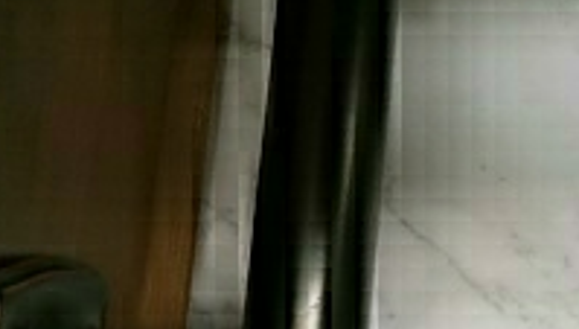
Query: What is the distance between the camera and the point at 530,138?
Result: Roughly 22.2cm.
Query: Quick one: depth of the point at 536,208?
Result: 22.0cm, roughly.
Query: distance from camera to the point at 510,173?
Result: Around 22.2cm.
Query: From this vantage point, how far off is the point at 440,10?
Result: 22.8cm from the camera.
Query: how far away is the point at 501,39 from the camera in this shot
Result: I'd estimate 22.5cm.
Query: Work out how far the point at 205,184 is from the camera's viewpoint.
Result: Roughly 22.9cm.
Query: Less than 41cm between the lens and the point at 545,88?
Result: yes
